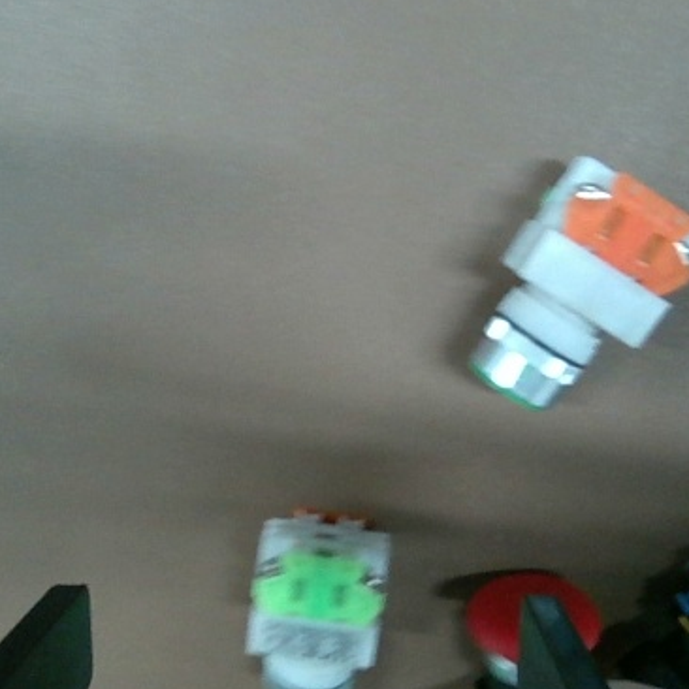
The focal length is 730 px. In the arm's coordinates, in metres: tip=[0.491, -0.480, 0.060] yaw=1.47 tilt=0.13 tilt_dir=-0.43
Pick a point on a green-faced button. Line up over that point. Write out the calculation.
Green-faced button: pixel (320, 599)
Where the gripper would land: (323, 542)
Offset right in the picture: about -0.001 m
Offset up in the picture: about -0.014 m
Picture right, in the arm's axes = (cos(yaw), sin(yaw)) = (cos(1.47), sin(1.47)) = (0.101, 0.995)
Picture up, in the arm's axes = (-sin(yaw), cos(yaw)) = (-0.995, 0.101)
Move = offset right * picture right + offset up * picture up = -0.001 * (0.101, 0.995) + (-0.014) * (-0.995, 0.101) = (0.014, -0.002) m
New position = tip + move = (0.491, -0.480) + (0.014, -0.002) = (0.505, -0.482) m
Distance to move = sqrt(0.014^2 + (-0.002)^2) = 0.014 m
Lined up before moving (within 0.02 m)? 0.014 < 0.02, so yes
